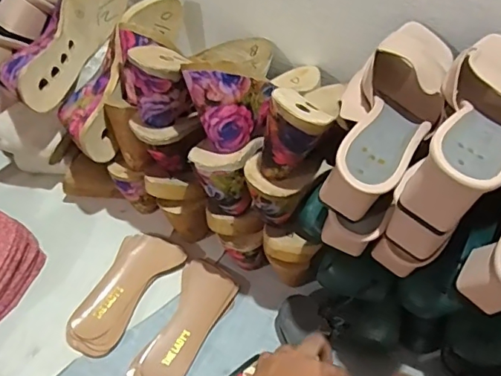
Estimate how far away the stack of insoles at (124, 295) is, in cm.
61.2
